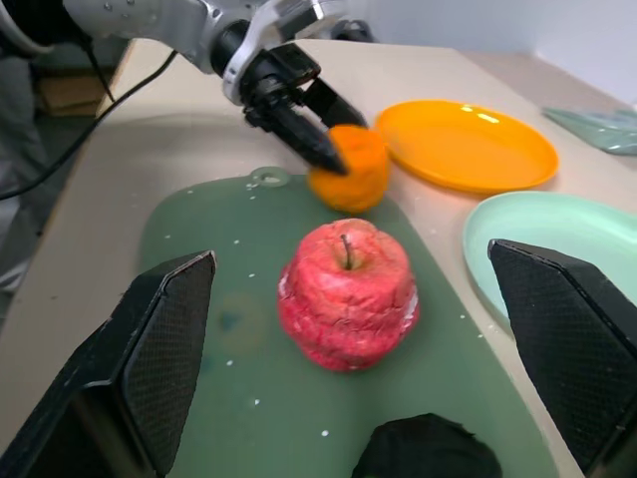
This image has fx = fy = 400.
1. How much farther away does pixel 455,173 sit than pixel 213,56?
Something like 8.7 centimeters.
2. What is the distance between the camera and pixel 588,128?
50.7 centimeters from the camera.
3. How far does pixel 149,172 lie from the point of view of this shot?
The camera is 35.3 centimeters from pixel 149,172.
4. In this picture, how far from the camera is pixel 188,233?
That's 29.5 centimeters.
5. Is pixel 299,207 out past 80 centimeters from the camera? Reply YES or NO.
NO.
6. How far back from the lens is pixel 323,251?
20.1 centimeters, roughly.
